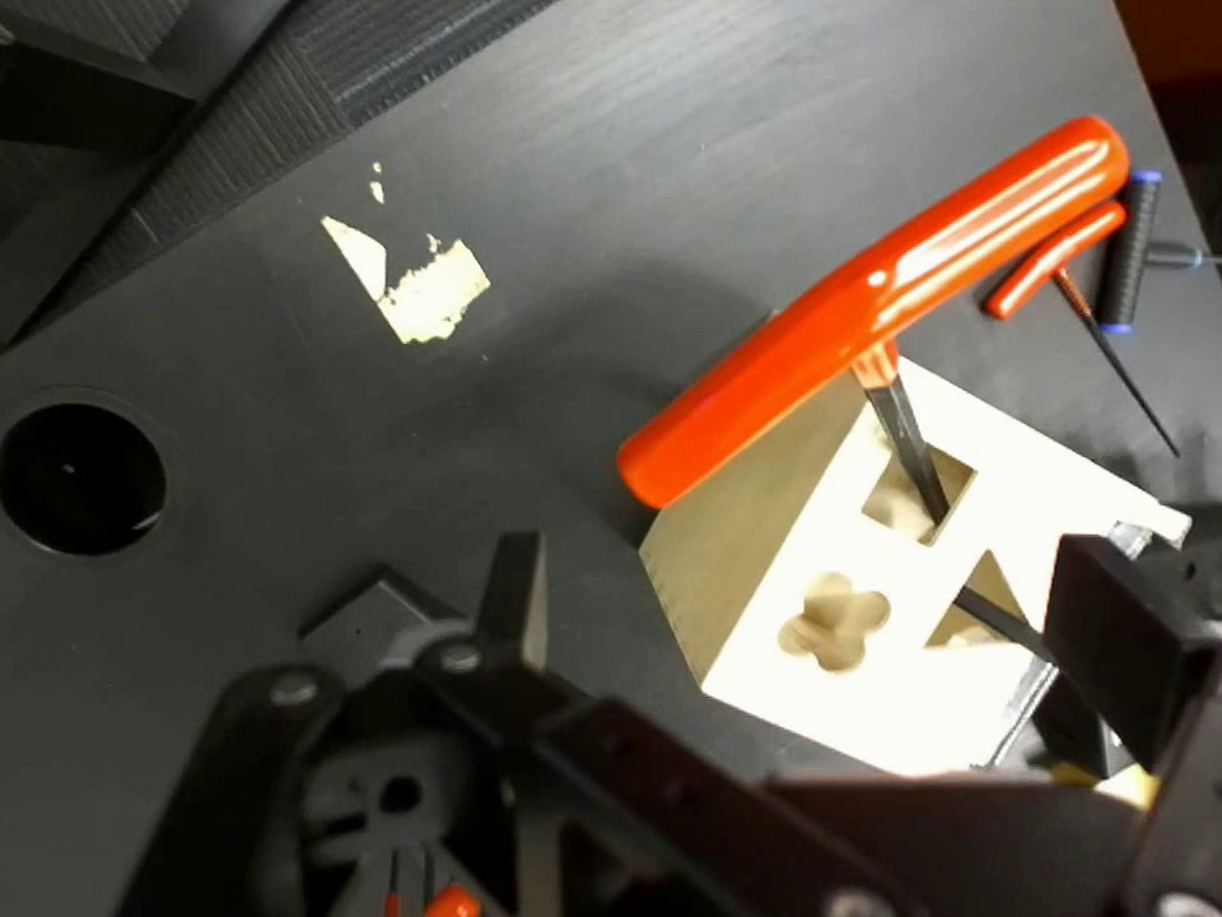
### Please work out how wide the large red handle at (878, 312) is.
1.9 centimeters

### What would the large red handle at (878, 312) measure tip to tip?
12.9 centimeters

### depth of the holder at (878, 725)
36.4 centimeters

